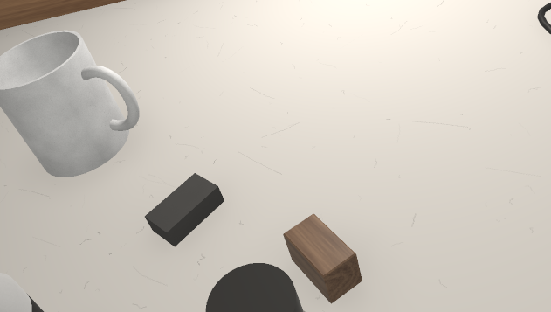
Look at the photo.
1. How long would a straight line from the mug near [62, 102] to the block near [323, 258] be? Report lengths in centimetres. A rough figure will do.
26 centimetres
2. how much further is point [521, 29] than the block near [323, 258] from the cam
Report lengths in centimetres. A rough figure will do.
17 centimetres
3. Tell me how far into the scene point [134, 107] sits, measured from the camera. Report lengths in centimetres. A rough figure will do.
46 centimetres
4. What distance separates point [188, 120] from point [134, 107]? Report lengths in centimetres. A rough figure will do.
6 centimetres
5. is the mug near [62, 102] closer than 70 centimetres to the camera
Return a boolean.
True
6. Which has the lower depth value, point [93, 242] or point [526, 275]?
Point [526, 275]
